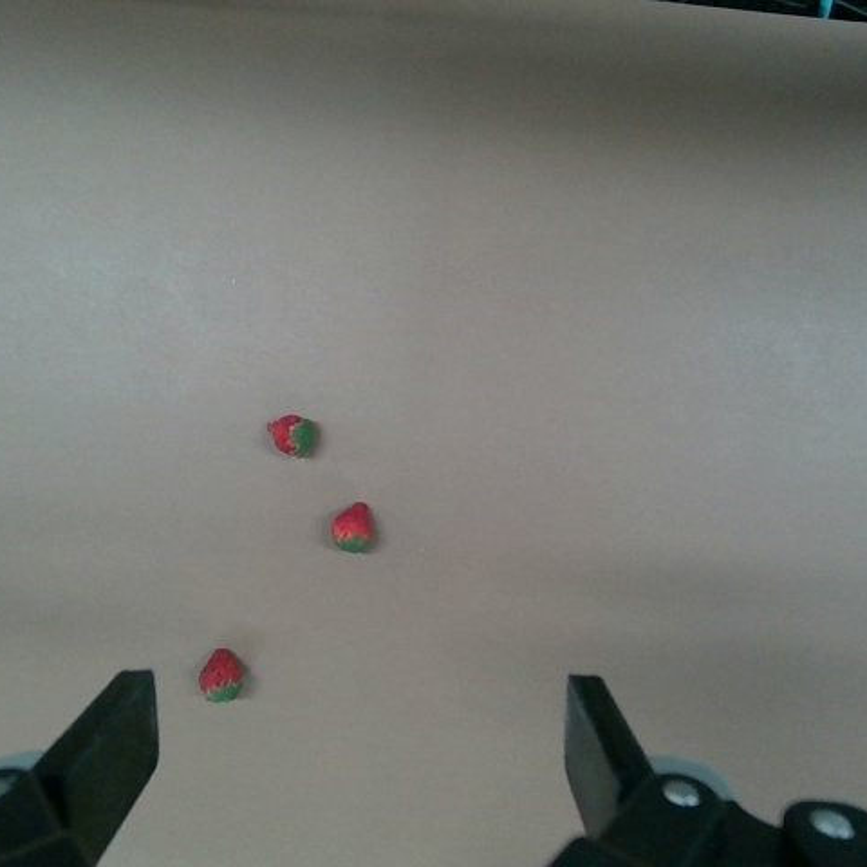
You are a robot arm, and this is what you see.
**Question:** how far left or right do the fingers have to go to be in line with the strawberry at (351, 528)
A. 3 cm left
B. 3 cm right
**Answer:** A

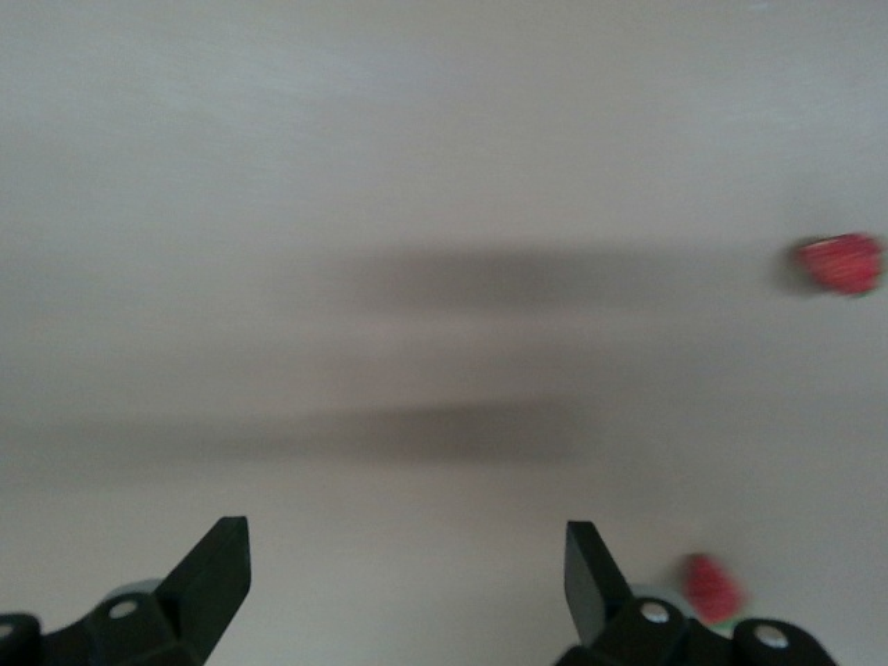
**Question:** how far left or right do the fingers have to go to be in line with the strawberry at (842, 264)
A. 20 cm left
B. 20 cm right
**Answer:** B

